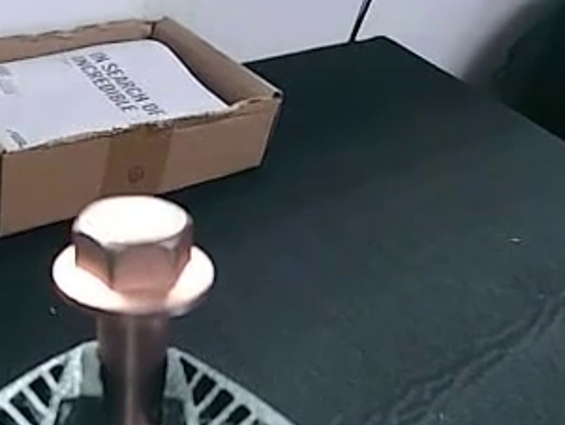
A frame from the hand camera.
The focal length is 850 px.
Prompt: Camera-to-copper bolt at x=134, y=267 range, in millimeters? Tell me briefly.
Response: Depth: 119 mm.

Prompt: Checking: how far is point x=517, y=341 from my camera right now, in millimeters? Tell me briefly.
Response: Approximately 569 mm.

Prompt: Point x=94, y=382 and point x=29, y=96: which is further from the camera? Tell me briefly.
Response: Point x=29, y=96 sits farther back.

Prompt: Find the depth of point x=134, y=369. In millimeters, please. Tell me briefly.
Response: Approximately 124 mm.

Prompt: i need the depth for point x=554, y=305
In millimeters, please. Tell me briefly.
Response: It's roughly 621 mm from the lens.

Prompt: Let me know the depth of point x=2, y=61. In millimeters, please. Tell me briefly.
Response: The depth is 609 mm.

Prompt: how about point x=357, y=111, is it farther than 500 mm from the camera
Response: yes

